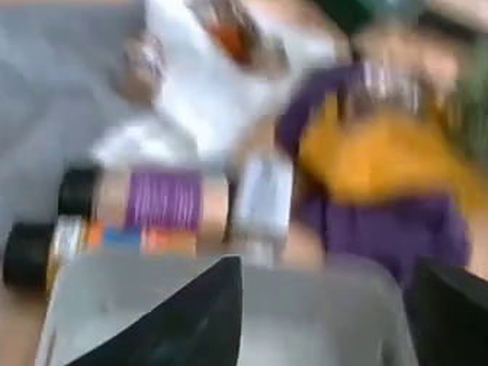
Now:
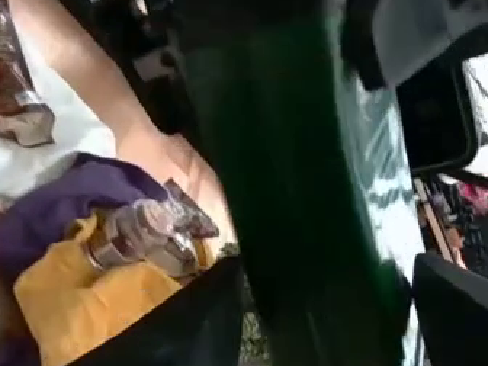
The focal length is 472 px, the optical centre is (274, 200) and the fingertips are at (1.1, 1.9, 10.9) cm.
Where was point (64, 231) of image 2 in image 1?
[317, 115]
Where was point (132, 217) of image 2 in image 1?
[365, 88]
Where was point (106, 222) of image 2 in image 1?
[345, 100]
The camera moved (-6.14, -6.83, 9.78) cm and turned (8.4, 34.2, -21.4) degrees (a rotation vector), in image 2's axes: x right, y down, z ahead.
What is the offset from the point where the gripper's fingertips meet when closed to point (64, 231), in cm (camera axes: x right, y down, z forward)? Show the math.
Match in image 1: (317, 115)
Lens distortion: small
With the camera's turn undone = (317, 115) rotated by (-8.4, -34.2, 21.4) degrees = (41, 146)
Shift in y = 146 - 231 = -85 px
Pixels from centre = 146 - 200 = -54 px
Depth = (focal length × move down - pixels from centre × move ahead) / shift = (472 × (-6.83) - (-54) × 9.78) / (-85) = (-3223.76 - (-528.12)) / (-85) = -2695.64 / (-85) = 31.7 cm
Right of the camera = (x - centre x) × depth / focal length = (64 - 274) × 31.7 / 472 = -14.1 cm
Down from the camera = (y - centre y) × depth / focal length = (231 - 200) × 31.7 / 472 = 2.1 cm
Offset = (right, down, depth) - fingertips = (-14.1, 2.1, 31.7) - (1.1, 1.9, 10.9) = (-15.2, 0.2, 20.8) cm
Would the fingertips close on that exact spot? no
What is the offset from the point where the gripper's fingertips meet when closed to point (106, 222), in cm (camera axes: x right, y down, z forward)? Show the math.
Match in image 1: (345, 100)
Lens distortion: small
With the camera's turn undone = (345, 100) rotated by (-8.4, -34.2, 21.4) degrees = (78, 145)
Shift in y = 145 - 222 = -77 px
Pixels from centre = 145 - 200 = -55 px
Depth = (focal length × move down - pixels from centre × move ahead) / shift = (472 × (-6.83) - (-55) × 9.78) / (-77) = (-3223.76 - (-537.9)) / (-77) = -2685.86 / (-77) = 34.9 cm
Right of the camera = (x - centre x) × depth / focal length = (106 - 274) × 34.9 / 472 = -12.4 cm
Down from the camera = (y - centre y) × depth / focal length = (222 - 200) × 34.9 / 472 = 1.6 cm
Offset = (right, down, depth) - fingertips = (-12.4, 1.6, 34.9) - (1.1, 1.9, 10.9) = (-13.5, -0.3, 24.0) cm
Would the fingertips close on that exact spot? no
